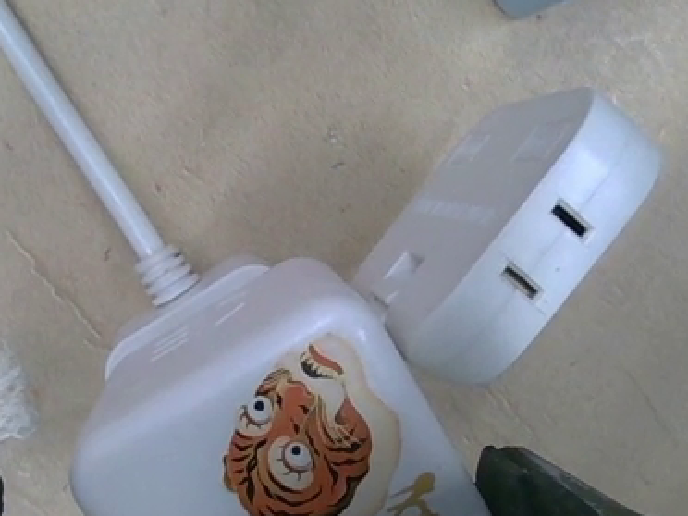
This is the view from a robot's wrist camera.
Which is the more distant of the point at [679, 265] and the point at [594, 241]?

The point at [679, 265].

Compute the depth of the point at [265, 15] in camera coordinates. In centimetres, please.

About 20.9cm.

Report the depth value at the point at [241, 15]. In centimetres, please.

About 20.8cm.

